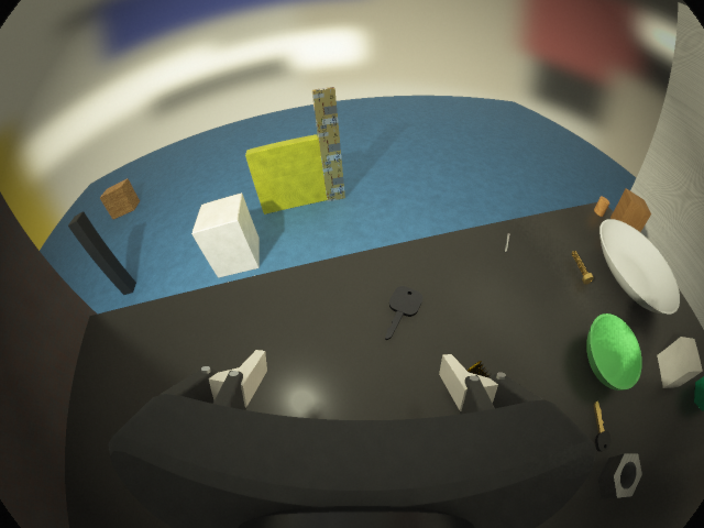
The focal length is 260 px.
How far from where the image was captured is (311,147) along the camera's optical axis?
1421 mm

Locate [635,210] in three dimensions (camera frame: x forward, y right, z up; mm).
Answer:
(236, 448, 84)

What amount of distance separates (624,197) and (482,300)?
0.365 metres

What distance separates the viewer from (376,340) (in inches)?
8.32

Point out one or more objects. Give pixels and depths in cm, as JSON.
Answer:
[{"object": "bowl", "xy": [614, 352], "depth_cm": 16.1}, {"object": "cylinder", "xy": [602, 206], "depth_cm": 29.7}, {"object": "block", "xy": [631, 210], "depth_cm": 24.1}, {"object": "key", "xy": [600, 427], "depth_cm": 12.1}, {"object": "bolt", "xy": [585, 276], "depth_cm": 21.9}]

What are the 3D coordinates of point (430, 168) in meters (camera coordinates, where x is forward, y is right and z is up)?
(1.963, 0.633, 0.765)

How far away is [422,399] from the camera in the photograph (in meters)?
0.174

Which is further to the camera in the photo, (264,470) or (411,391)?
(411,391)

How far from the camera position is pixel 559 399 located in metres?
0.152

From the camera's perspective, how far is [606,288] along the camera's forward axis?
216mm

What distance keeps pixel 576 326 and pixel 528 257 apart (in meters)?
0.099

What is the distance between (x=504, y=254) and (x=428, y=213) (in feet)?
4.482

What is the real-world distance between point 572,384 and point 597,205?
0.345 meters

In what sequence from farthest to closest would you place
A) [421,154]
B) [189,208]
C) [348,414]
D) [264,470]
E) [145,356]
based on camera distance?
[421,154] → [189,208] → [145,356] → [348,414] → [264,470]

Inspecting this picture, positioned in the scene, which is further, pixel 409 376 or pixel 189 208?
pixel 189 208

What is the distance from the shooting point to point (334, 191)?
5.456 ft

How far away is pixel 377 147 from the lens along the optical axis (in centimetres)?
227.7

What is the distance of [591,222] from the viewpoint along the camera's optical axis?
298 mm
